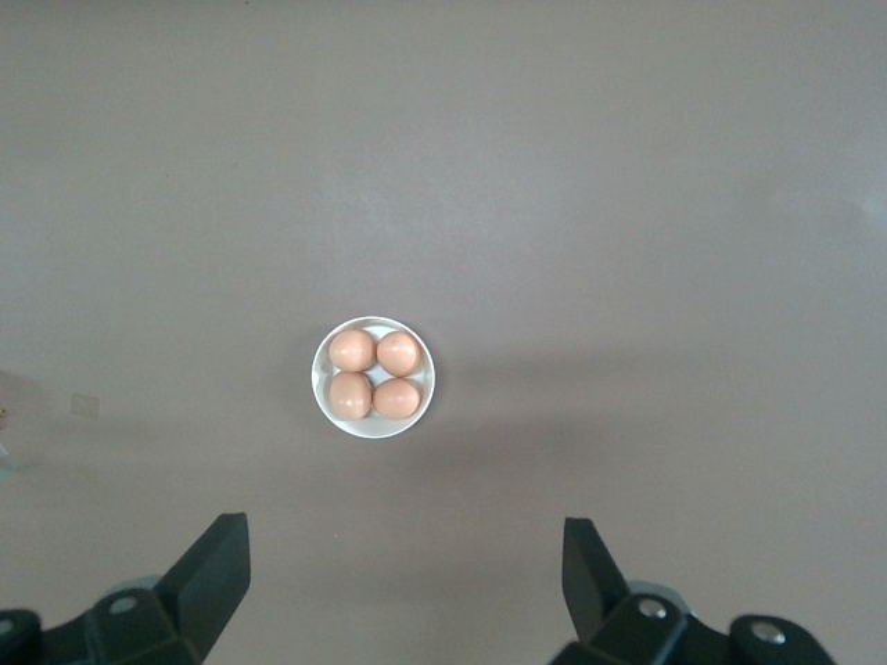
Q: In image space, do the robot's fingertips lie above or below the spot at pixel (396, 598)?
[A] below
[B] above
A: [B]
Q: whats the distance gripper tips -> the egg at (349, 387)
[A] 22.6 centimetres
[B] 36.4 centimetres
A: [B]
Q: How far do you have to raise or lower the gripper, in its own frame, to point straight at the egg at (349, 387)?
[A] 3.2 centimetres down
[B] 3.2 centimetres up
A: [A]
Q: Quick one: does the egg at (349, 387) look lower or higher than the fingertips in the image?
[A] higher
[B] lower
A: [A]
